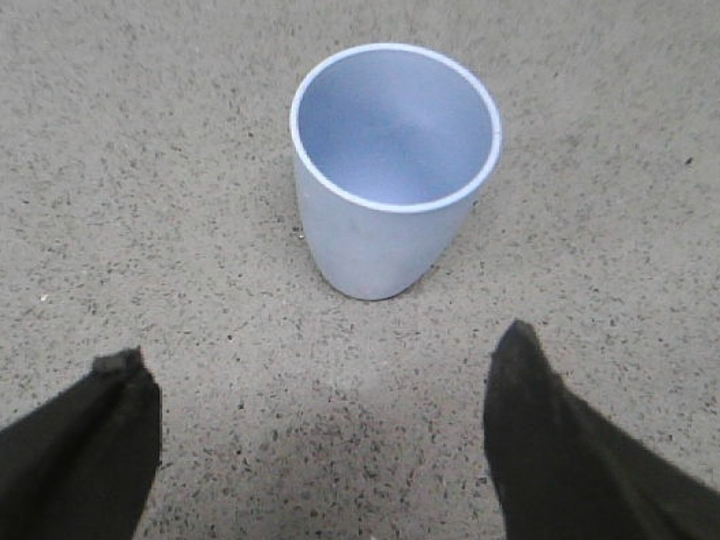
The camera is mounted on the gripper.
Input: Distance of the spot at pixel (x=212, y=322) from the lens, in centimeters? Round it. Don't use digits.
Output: thirty-two centimetres
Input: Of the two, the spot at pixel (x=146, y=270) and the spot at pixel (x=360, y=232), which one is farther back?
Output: the spot at pixel (x=146, y=270)
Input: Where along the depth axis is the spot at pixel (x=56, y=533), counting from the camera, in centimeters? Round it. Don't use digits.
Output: eight centimetres
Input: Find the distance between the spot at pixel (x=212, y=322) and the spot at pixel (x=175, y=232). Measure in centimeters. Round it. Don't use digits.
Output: five centimetres
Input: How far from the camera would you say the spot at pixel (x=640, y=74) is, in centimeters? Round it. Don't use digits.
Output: forty-one centimetres
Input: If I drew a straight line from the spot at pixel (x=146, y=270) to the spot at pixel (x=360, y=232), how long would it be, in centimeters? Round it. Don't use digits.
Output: thirteen centimetres
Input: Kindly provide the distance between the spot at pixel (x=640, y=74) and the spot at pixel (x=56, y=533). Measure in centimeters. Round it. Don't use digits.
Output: forty-two centimetres
